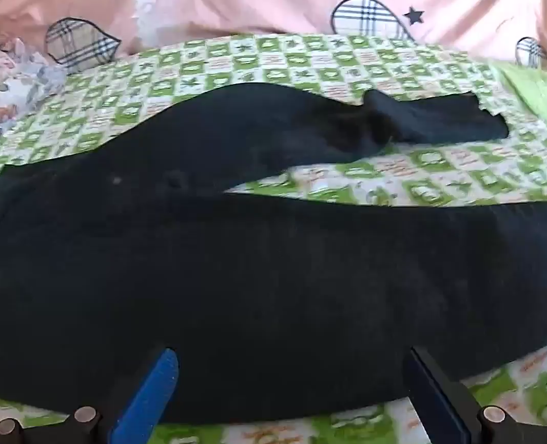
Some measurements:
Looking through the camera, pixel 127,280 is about 17.9 centimetres away.
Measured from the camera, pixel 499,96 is 35.0 centimetres away.
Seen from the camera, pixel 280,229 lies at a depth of 19.7 centimetres.
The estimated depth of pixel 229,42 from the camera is 50.0 centimetres.
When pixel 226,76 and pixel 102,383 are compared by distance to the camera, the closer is pixel 102,383.
